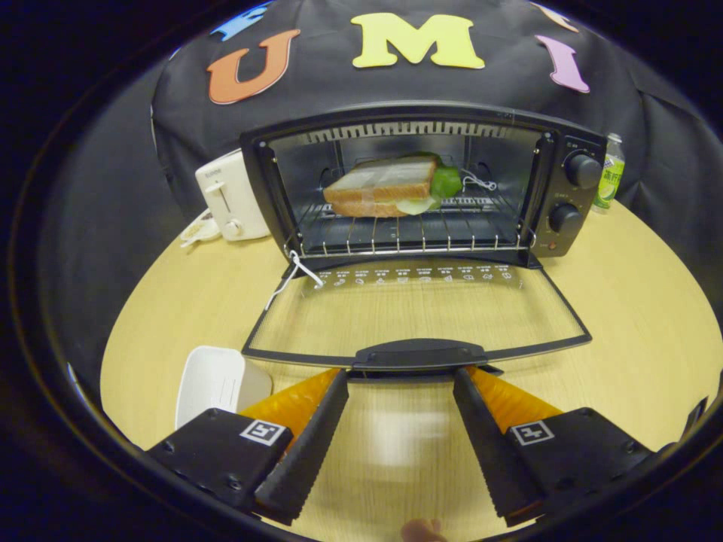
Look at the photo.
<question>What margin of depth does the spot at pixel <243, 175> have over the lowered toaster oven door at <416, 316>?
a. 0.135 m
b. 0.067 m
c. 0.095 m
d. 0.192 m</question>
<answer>b.</answer>
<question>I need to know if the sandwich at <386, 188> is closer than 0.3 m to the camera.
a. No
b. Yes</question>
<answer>b.</answer>
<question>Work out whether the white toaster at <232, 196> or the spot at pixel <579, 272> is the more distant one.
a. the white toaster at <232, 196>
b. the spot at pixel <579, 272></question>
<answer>a.</answer>
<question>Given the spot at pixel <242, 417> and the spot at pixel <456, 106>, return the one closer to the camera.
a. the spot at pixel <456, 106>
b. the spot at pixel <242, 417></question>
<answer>b.</answer>
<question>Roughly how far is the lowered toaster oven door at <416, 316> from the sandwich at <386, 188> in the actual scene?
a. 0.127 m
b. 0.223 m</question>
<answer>a.</answer>
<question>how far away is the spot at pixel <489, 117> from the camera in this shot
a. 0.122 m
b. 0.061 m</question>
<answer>a.</answer>
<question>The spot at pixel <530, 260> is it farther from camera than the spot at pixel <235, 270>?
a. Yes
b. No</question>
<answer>b.</answer>
